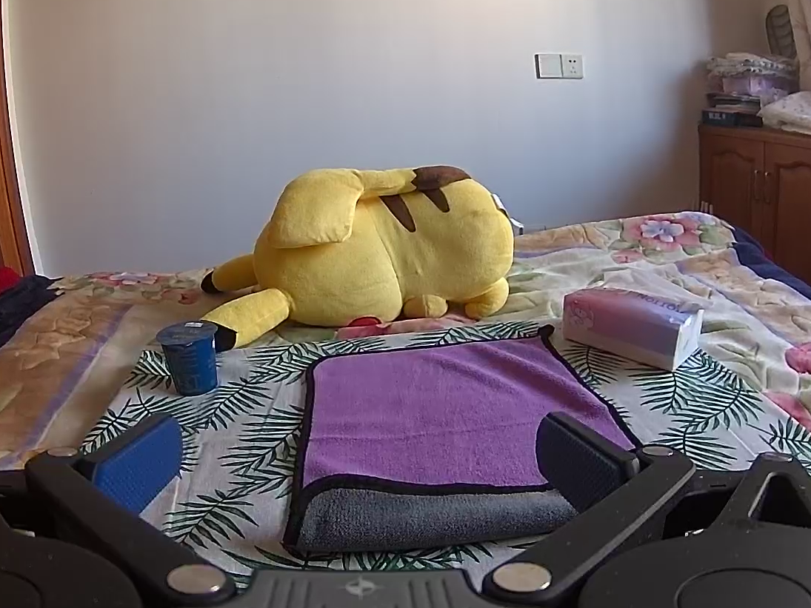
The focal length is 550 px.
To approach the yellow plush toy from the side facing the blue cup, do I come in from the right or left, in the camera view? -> Left.
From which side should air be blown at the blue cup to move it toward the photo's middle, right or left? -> Left.
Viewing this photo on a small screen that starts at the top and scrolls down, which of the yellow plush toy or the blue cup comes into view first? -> The yellow plush toy.
